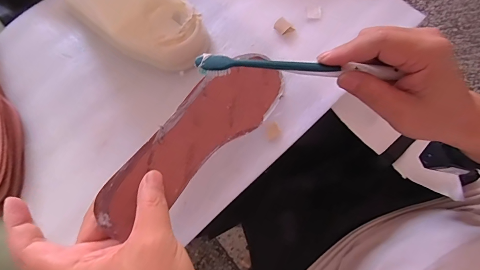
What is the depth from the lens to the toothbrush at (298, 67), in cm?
26.8
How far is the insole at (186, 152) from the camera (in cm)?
30.3
